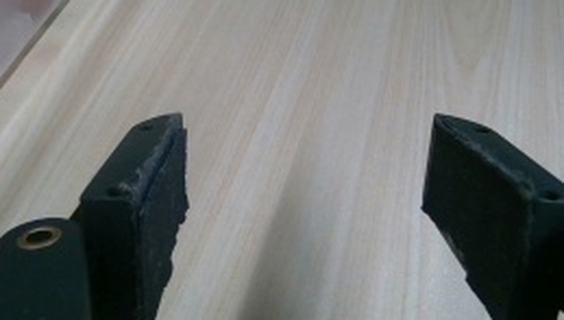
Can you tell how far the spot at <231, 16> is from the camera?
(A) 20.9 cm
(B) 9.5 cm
A
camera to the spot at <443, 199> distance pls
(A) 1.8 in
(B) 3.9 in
B
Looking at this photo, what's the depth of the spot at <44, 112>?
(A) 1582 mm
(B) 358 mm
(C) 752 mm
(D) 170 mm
D
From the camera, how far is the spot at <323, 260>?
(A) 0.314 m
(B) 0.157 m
B
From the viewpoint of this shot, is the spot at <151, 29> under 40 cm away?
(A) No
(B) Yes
B
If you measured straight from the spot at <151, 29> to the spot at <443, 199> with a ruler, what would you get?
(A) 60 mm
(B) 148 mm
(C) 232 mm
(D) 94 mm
B
